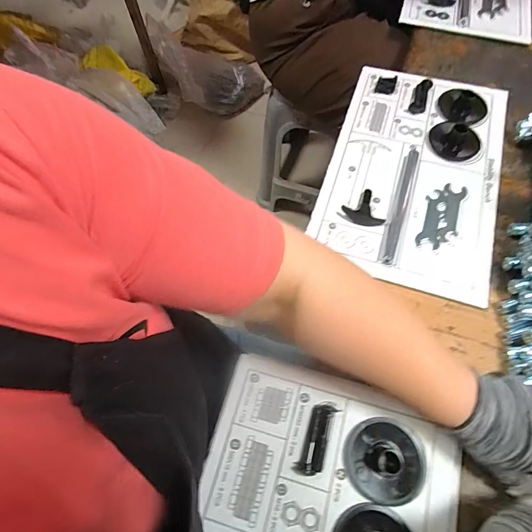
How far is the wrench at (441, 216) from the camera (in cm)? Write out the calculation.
Edge pixels: (449, 183), (433, 250)
Physical span across the line of sight ≈ 8.8 cm
Apparent span = √((449 − 433)² + (250 − 183)²) = 69 px
Focal length ≈ 360 px
Depth = focal length × physical span ÷ apparent span = 360 × 8.8 ÷ 69 = 45.9 cm
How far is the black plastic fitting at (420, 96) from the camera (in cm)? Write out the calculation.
Edge pixels: (426, 78), (414, 114)
Physical span across the line of sight ≈ 5.8 cm
Apparent span = √((426 − 414)² + (114 − 78)²) = 38 px
Depth = focal length × physical span ÷ apparent span = 360 × 5.8 ÷ 38 = 54.9 cm
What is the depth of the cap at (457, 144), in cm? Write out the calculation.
Edge pixels: (428, 141), (480, 141)
Physical span across the line of sight ≈ 7.3 cm
Apparent span = 480 − 428 = 52 px
Depth = focal length × physical span ÷ apparent span = 360 × 7.3 ÷ 52 = 50.5 cm
